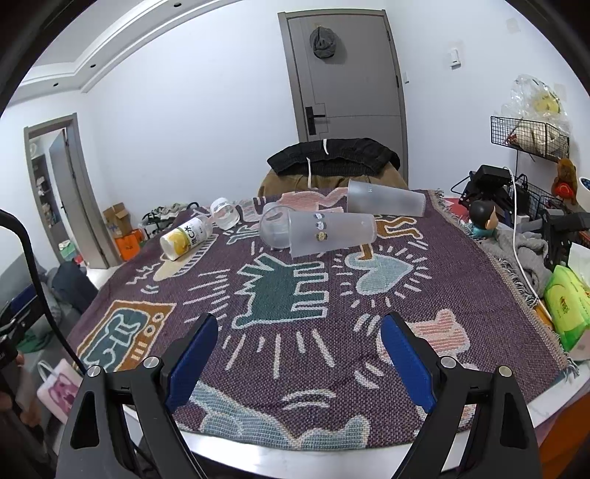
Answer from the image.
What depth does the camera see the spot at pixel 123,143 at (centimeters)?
Estimated at 166.9 centimeters.

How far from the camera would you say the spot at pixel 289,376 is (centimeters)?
That's 21.4 centimeters.

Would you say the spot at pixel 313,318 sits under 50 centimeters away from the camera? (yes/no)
Yes.

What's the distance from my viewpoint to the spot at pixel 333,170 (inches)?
It's 31.3 inches away.

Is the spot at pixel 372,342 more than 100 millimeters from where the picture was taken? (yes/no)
Yes.

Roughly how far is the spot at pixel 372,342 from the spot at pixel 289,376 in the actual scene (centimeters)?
It comes to 9.9 centimeters.

